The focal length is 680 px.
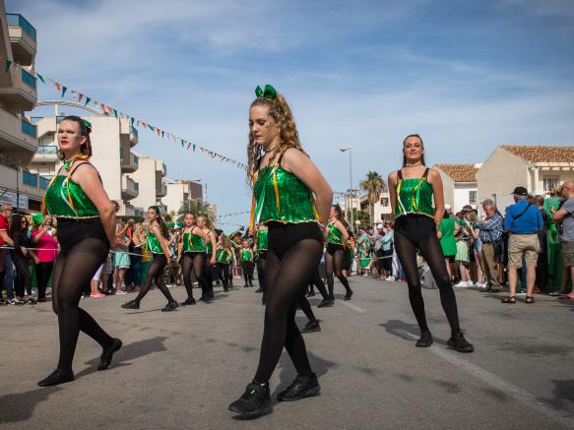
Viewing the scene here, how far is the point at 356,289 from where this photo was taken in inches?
651

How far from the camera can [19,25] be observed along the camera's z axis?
35.9 m

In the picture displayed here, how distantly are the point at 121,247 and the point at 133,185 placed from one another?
1832 inches

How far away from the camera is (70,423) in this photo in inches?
158

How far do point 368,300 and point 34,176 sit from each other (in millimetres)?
30622

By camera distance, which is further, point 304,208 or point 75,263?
point 75,263

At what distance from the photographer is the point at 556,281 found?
1390 cm

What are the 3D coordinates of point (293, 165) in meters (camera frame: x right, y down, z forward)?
(0.04, -0.31, 4.28)

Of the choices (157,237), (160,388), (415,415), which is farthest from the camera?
(157,237)

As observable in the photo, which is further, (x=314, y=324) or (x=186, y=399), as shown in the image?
(x=314, y=324)

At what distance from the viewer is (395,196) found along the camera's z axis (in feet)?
22.8

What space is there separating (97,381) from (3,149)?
113 ft

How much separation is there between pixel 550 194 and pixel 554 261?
2532 mm

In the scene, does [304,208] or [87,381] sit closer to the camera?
[304,208]

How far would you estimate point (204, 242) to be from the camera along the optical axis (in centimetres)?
1287

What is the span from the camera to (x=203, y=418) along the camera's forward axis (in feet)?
13.3

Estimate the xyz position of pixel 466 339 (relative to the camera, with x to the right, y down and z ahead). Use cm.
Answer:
(180, 126, 688)

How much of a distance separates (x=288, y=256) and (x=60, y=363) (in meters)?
2.24

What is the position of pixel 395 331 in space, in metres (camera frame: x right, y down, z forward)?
(1.26, 1.35, 7.94)

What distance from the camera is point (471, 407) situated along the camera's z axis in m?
4.20

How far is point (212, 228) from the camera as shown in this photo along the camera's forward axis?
1591 centimetres

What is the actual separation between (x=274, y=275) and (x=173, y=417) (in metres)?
1.06

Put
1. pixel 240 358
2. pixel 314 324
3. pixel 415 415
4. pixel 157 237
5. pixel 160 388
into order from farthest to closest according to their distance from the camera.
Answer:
pixel 157 237 > pixel 314 324 > pixel 240 358 > pixel 160 388 > pixel 415 415
